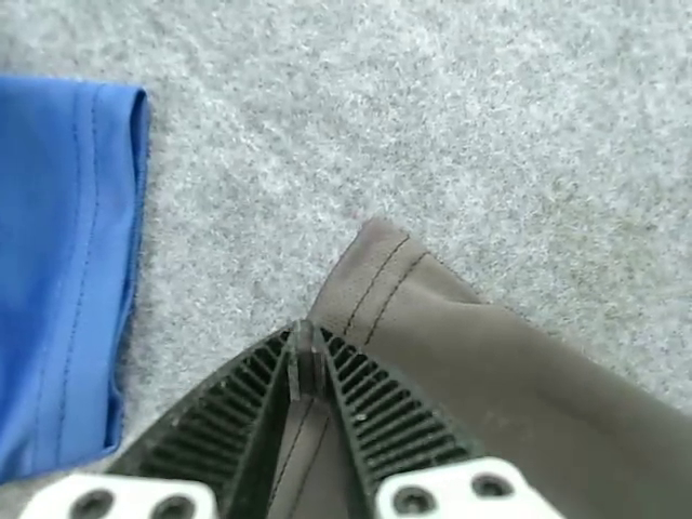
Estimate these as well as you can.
Question: How far does the camera sit from the blue shirt at column 60, row 260? Measure in centimeters. Tell me briefly.
Answer: Around 13.3 cm.

Question: For this image, determine the depth of pixel column 155, row 368. Measure in centimeters. Tell me briefly.
Answer: 14.1 cm or so.

Question: If you stretched a string from the blue shirt at column 60, row 260 straight to pixel column 303, row 147, how long would it be? Measure in centimeters. Tell me briefly.
Answer: Straight line: 7.4 cm.

Question: How far does the camera sit from pixel column 423, row 238? Measure in centimeters. Tell me briefly.
Answer: Its depth is about 14.7 cm.

Question: What's the distance between pixel column 375, row 435 and pixel column 532, row 457? Measure in centimeters. Tell me briefly.
Answer: Somewhere around 7.7 cm.

Question: Estimate the distance from the camera to pixel column 303, row 147. Measure in centimeters. Tell me briefly.
Answer: About 14.6 cm.

Question: does the camera sit more than 10 cm from pixel column 641, row 281
Reply YES or NO.
Answer: YES

Question: Which is nearer to us in this shot, pixel column 532, row 457 or pixel column 375, row 435? Tell me briefly.
Answer: Pixel column 375, row 435 is closer.

